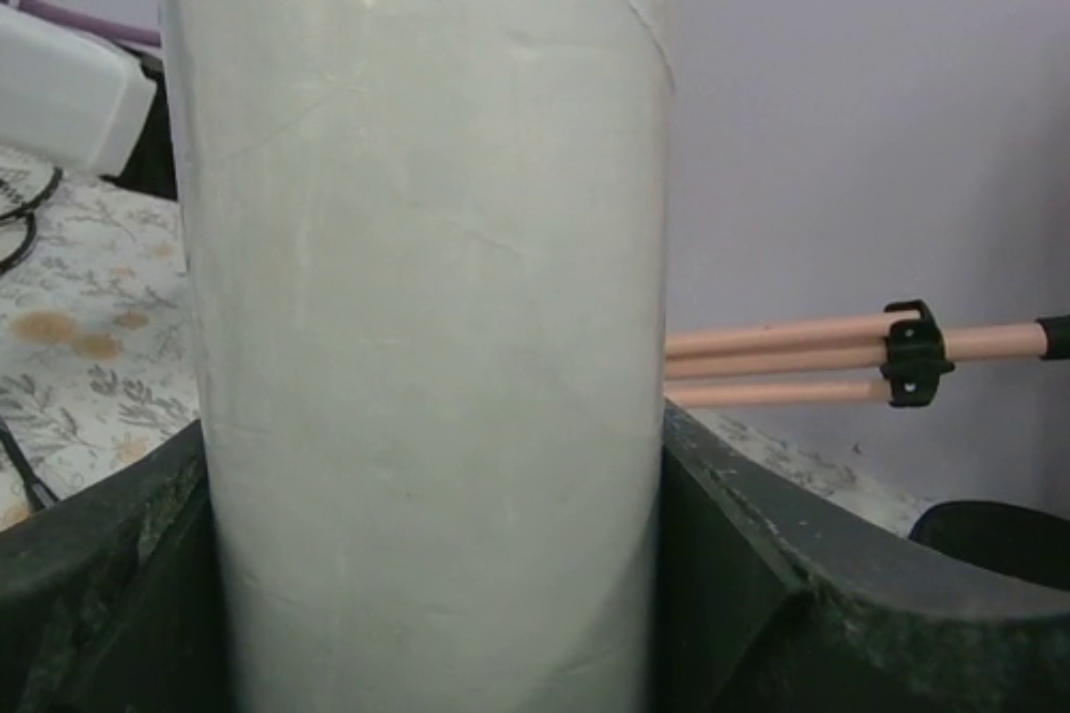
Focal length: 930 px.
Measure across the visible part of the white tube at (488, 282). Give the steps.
True size: about 5.0 cm
Endpoints: (193, 282), (660, 282)
Size in pixels = 660 - 193 = 467 px
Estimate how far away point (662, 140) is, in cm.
10.0
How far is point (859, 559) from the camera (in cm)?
7.8
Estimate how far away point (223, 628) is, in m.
0.108
